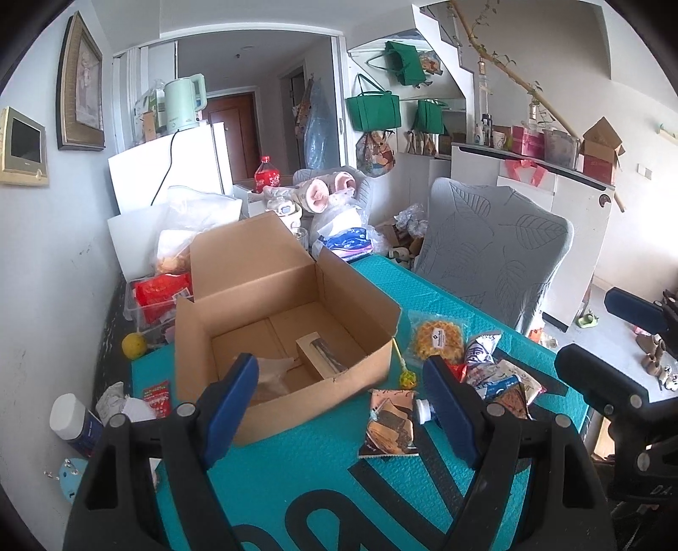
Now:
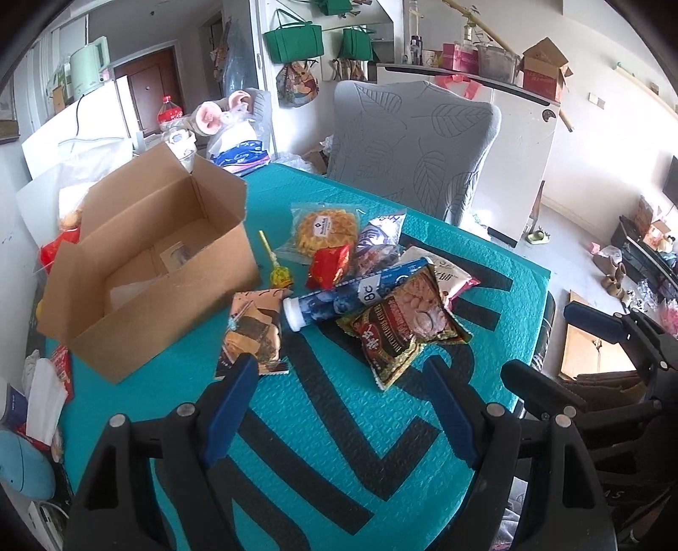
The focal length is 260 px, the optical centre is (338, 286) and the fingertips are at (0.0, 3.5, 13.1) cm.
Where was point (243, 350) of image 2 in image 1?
[385, 437]
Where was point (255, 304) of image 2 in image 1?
[391, 401]
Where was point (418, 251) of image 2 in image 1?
[506, 364]
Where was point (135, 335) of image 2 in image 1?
[279, 415]
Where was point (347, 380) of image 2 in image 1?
[454, 460]
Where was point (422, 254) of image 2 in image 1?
[511, 369]
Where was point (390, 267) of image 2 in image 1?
[491, 380]
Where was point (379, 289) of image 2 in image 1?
[485, 398]
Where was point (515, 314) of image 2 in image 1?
[567, 414]
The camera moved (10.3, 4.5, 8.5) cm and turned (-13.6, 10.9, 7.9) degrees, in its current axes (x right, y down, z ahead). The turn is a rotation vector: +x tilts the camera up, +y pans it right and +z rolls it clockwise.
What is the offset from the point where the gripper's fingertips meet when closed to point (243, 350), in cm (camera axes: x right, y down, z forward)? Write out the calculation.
In image 1: (385, 437)
Lens distortion: too large to triangulate
Depth by eye ≈ 21.4 cm
Right of the camera ≈ -8.3 cm
Down from the camera ≈ 5.6 cm
Offset = (right, down, depth) - fingertips = (-8.3, 5.6, 21.4) - (0.0, 3.5, 13.1) = (-8.3, 2.1, 8.3) cm
Between the fingers? no
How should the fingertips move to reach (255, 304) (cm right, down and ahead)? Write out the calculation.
In image 1: (391, 401)
Lens distortion: too large to triangulate
Depth by eye ≈ 24.8 cm
Right of the camera ≈ -8.2 cm
Down from the camera ≈ 1.8 cm
Offset = (right, down, depth) - fingertips = (-8.2, 1.8, 24.8) - (0.0, 3.5, 13.1) = (-8.2, -1.7, 11.7) cm
Between the fingers? no
